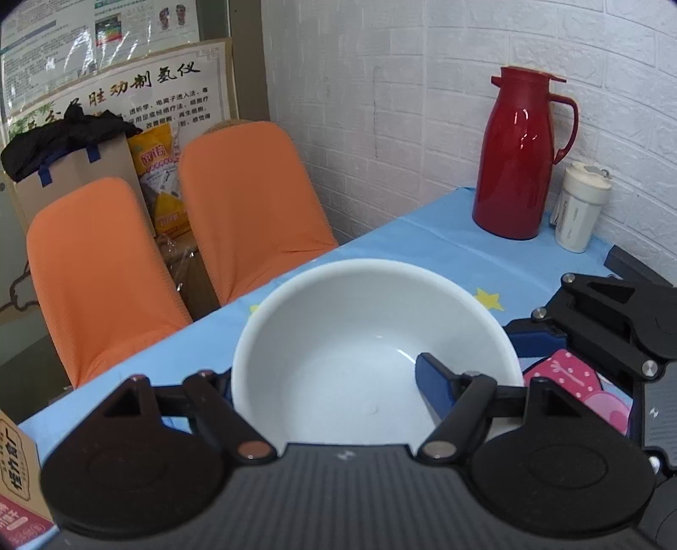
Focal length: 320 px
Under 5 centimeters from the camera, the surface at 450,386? no
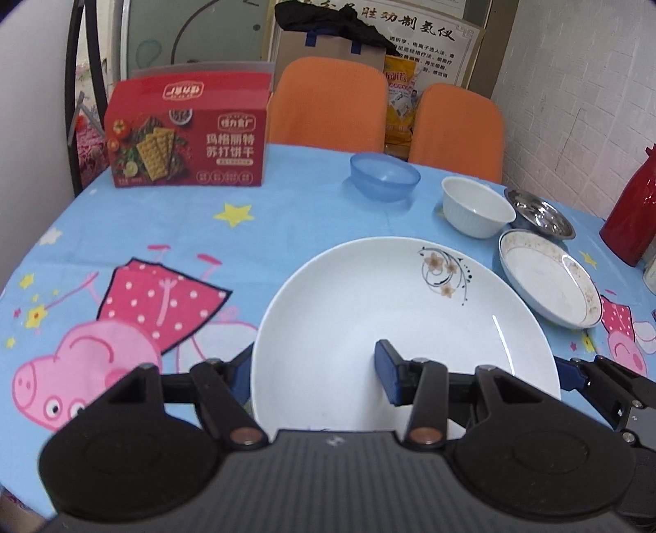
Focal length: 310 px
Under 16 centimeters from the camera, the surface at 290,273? no
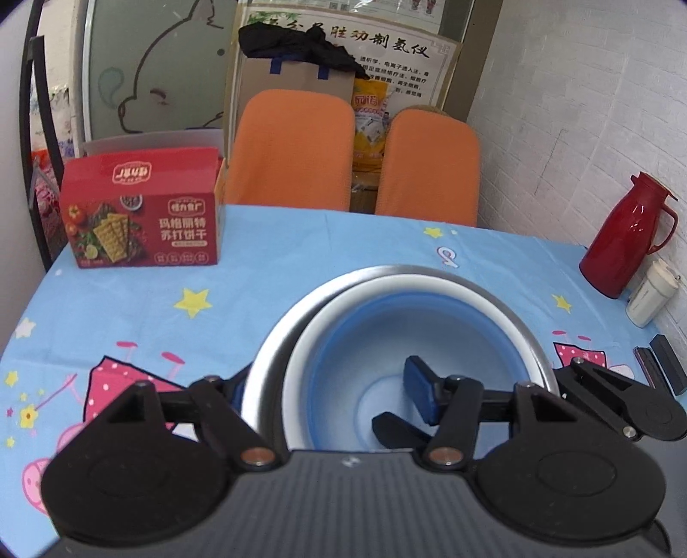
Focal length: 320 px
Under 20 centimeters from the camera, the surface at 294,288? no
